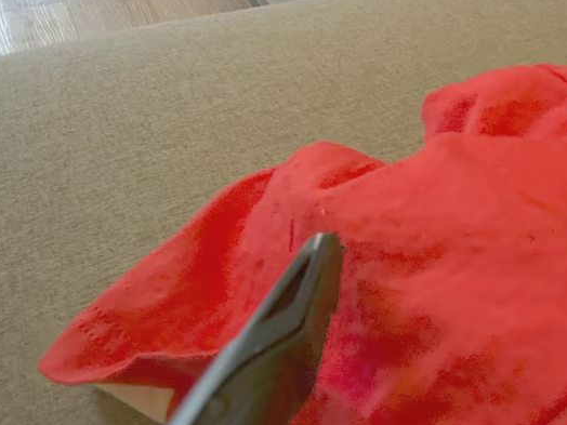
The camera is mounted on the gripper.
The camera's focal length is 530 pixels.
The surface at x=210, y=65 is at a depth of 296 mm.
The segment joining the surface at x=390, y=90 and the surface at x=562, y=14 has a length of 145 mm.
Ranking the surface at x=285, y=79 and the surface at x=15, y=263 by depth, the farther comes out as the surface at x=285, y=79.
